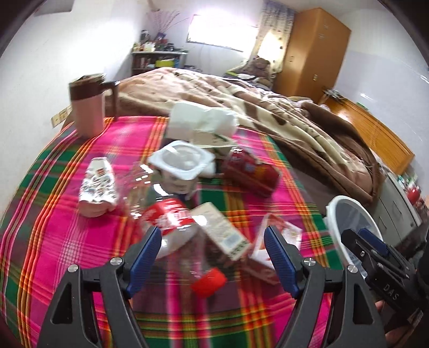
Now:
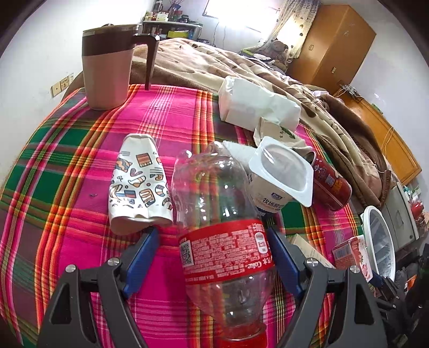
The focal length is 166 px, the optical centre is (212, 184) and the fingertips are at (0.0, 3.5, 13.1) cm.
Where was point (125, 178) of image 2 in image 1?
[89, 183]
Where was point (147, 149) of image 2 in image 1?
[102, 166]
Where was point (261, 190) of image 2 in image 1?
[166, 177]
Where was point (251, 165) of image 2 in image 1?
[151, 160]
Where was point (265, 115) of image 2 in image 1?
[200, 127]
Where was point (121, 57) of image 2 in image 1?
[95, 100]
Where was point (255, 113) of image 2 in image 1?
[190, 127]
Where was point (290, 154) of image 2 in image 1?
[192, 149]
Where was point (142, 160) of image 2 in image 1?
[100, 172]
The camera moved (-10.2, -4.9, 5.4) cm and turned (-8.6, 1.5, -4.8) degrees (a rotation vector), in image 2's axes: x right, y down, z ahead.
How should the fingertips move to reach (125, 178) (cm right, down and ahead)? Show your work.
Same point in image 1: (89, 183)
Lens distortion: too large to triangulate
Depth by eye: about 11.1 cm
Right of the camera: about -6.4 cm
Down from the camera: about -0.4 cm
Offset = (right, down, depth) - fingertips = (-6.4, -0.4, 11.1) - (0.0, 3.5, 13.1) = (-6.4, -3.9, -2.0) cm
Between the fingers? no
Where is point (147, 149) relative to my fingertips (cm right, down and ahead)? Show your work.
Same point in image 1: (102, 166)
Lens distortion: too large to triangulate
Depth by eye: about 13.2 cm
Right of the camera: about -5.6 cm
Down from the camera: about -3.1 cm
Offset = (right, down, depth) - fingertips = (-5.6, -3.1, 13.2) - (0.0, 3.5, 13.1) = (-5.6, -6.6, 0.1) cm
Between the fingers? no
